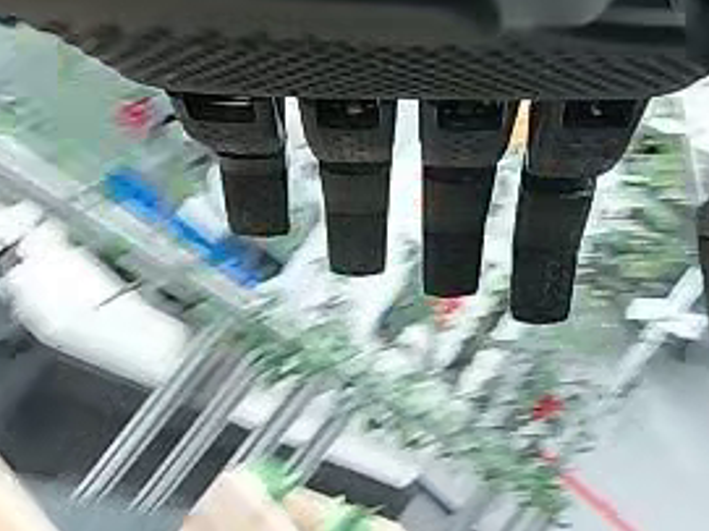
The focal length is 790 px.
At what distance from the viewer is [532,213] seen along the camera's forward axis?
16.3 cm

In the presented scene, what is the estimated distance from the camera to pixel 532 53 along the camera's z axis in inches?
3.12

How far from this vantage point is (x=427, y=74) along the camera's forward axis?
85mm

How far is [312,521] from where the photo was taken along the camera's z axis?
0.731 m

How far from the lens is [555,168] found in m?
0.150

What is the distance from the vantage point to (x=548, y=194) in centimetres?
15.9

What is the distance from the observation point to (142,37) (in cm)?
7.5
